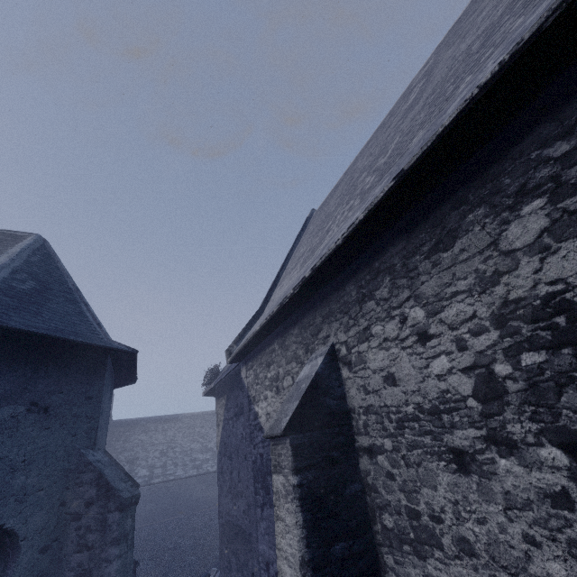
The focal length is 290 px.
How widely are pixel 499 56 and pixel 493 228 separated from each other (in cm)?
138

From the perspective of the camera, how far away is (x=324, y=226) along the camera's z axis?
26.3 ft

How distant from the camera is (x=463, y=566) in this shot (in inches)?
99.0

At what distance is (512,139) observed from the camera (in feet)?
8.03

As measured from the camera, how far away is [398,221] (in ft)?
11.5

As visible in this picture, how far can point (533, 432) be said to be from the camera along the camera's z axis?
2.15 m

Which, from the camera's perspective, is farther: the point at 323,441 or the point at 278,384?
the point at 278,384

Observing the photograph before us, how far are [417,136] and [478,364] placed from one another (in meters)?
3.58

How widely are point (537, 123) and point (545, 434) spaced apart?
2372 mm

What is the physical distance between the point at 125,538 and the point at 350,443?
5424 millimetres

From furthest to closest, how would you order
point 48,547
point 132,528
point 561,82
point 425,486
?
1. point 132,528
2. point 48,547
3. point 425,486
4. point 561,82

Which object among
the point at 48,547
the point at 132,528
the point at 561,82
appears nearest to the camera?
the point at 561,82

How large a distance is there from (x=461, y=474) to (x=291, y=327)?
366cm

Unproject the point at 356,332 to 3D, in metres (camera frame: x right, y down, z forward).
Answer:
(0.95, 0.61, 4.04)

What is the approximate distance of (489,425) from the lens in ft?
7.94

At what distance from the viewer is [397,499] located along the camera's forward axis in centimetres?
320

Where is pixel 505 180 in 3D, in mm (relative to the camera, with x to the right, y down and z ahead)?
(1857, -923, 2471)

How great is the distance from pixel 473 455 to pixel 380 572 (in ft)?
6.71

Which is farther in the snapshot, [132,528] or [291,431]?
[132,528]

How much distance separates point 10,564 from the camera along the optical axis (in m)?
4.94

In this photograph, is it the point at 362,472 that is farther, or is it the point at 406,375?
the point at 362,472

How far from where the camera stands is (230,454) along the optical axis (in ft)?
35.5

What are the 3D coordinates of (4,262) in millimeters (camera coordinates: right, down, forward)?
(-7114, -645, 7238)
